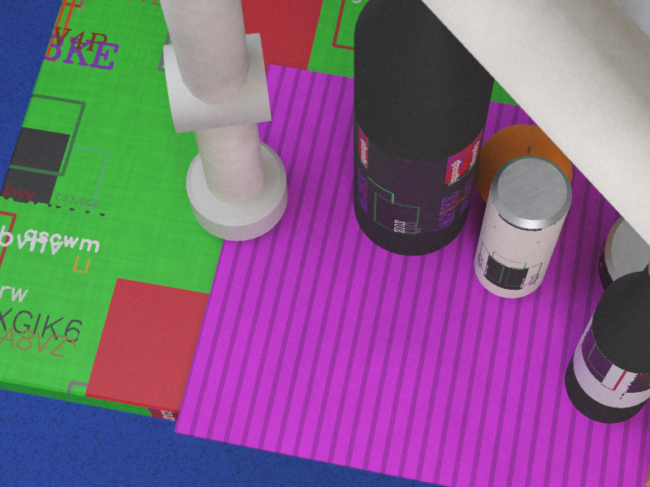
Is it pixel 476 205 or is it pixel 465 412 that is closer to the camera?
pixel 465 412

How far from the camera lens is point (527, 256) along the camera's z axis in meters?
0.878

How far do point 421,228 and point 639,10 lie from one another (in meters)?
0.284

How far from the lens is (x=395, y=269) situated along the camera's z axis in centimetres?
96.8

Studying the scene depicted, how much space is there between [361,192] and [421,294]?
0.308ft

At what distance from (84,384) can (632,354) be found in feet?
1.290

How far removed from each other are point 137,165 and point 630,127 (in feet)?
2.174

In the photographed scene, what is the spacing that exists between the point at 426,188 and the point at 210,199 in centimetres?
17.7

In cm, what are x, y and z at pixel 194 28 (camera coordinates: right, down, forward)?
(-7.0, -11.5, 69.7)

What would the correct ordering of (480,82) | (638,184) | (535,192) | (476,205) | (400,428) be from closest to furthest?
(638,184)
(480,82)
(535,192)
(400,428)
(476,205)

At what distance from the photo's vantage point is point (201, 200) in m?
0.955

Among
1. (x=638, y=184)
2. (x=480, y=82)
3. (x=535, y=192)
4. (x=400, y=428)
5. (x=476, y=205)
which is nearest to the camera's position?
(x=638, y=184)

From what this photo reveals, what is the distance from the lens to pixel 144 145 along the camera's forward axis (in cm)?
101.6

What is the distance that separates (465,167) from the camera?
0.863 meters

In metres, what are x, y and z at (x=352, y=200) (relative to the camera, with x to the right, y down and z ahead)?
(0.021, -0.033, 0.991)

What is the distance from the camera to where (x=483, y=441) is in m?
0.914

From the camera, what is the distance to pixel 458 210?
928mm

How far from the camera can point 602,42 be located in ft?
1.279

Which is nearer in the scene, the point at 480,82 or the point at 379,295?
the point at 480,82

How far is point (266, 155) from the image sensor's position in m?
0.969

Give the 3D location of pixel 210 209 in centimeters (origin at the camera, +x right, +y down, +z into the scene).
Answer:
(-8.4, -2.5, 95.2)

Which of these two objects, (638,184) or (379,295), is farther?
(379,295)

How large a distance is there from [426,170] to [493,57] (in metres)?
0.440
